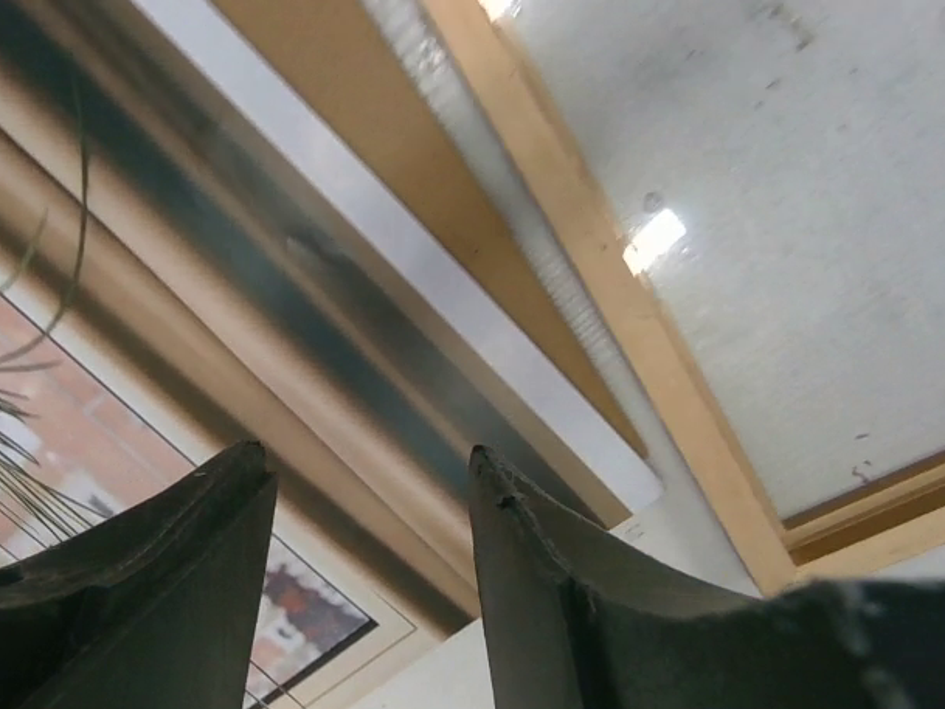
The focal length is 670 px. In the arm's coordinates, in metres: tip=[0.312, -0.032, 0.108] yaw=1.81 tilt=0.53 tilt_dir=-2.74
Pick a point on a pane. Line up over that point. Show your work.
Pane: pixel (829, 127)
Spot straight below the gripper: (402, 330)
Error right in the picture: about 0.131 m
Error up in the picture: about 0.070 m
Picture right, in the arm's axes = (cos(yaw), sin(yaw)) = (cos(1.81), sin(1.81)) = (-0.237, 0.972)
Picture up, in the arm's axes = (-sin(yaw), cos(yaw)) = (-0.972, -0.237)
Move = error right * picture right + error up * picture up = 0.131 * (-0.237, 0.972) + 0.070 * (-0.972, -0.237) = (-0.099, 0.111) m
Goal = tip + move = (0.312, -0.032) + (-0.099, 0.111) = (0.213, 0.079) m
Distance to move = sqrt((-0.099)^2 + 0.111^2) = 0.149 m
Already lined up (within 0.02 m)? 0.149 >= 0.02, so no
